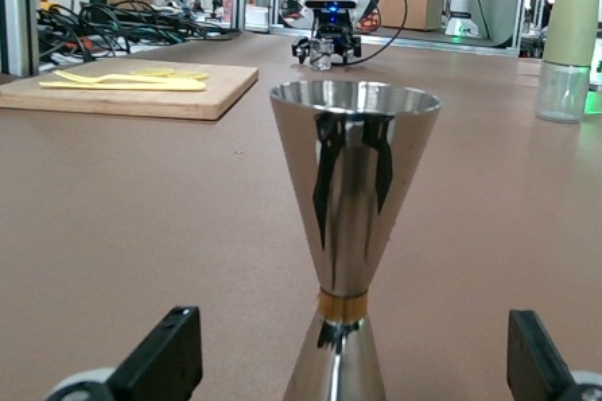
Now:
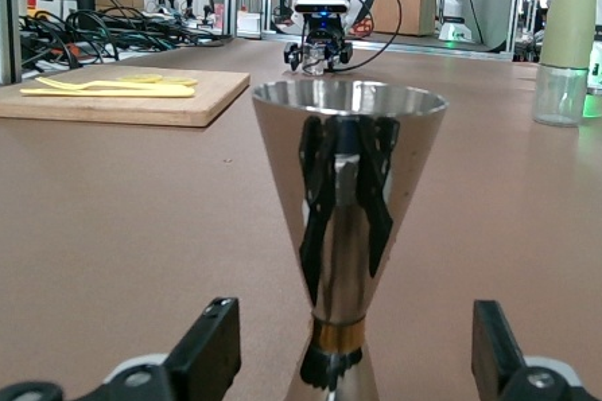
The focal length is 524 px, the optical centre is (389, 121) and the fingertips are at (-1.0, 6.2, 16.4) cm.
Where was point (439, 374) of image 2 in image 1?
[437, 351]
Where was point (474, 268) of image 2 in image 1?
[475, 257]
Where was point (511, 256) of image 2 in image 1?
[510, 247]
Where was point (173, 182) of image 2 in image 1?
[186, 172]
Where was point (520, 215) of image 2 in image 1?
[519, 208]
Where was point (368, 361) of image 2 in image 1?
[370, 332]
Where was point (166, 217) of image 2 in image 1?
[181, 205]
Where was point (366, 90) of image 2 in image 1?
[371, 90]
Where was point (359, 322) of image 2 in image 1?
[361, 296]
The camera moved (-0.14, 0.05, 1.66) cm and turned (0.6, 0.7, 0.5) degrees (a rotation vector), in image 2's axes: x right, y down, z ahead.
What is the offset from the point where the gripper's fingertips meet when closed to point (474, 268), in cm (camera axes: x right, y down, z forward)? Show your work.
In image 1: (475, 257)
Lens distortion: small
With the camera's turn undone = (475, 257) rotated by (-0.6, -0.7, -0.5) degrees = (470, 262)
Disparity in y = 262 − 268 = -6 px, too small to triangulate
Depth by eye ≈ 29.1 cm
Right of the camera = (x − centre x) × depth / focal length = (474 − 389) × 29.1 / 524 = 4.7 cm
Down from the camera = (y − centre y) × depth / focal length = (268 − 121) × 29.1 / 524 = 8.2 cm
From the fingertips = (right, down, depth) − fingertips = (4.7, 8.2, 29.1) − (-1.0, 6.2, 16.4) = (5.7, 2.0, 12.7) cm
Between the fingers? no
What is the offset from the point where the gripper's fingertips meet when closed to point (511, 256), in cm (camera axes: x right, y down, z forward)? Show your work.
In image 1: (510, 247)
Lens distortion: small
With the camera's turn undone = (510, 247) rotated by (-0.6, -0.7, -0.5) degrees = (505, 251)
Disparity in x = 505 − 511 = -6 px, too small to triangulate
Depth by eye ≈ 31.1 cm
Right of the camera = (x − centre x) × depth / focal length = (511 − 389) × 31.1 / 524 = 7.2 cm
Down from the camera = (y − centre y) × depth / focal length = (256 − 121) × 31.1 / 524 = 8.0 cm
From the fingertips = (right, down, depth) − fingertips = (7.2, 8.0, 31.1) − (-1.0, 6.2, 16.4) = (8.2, 1.8, 14.7) cm
Between the fingers? no
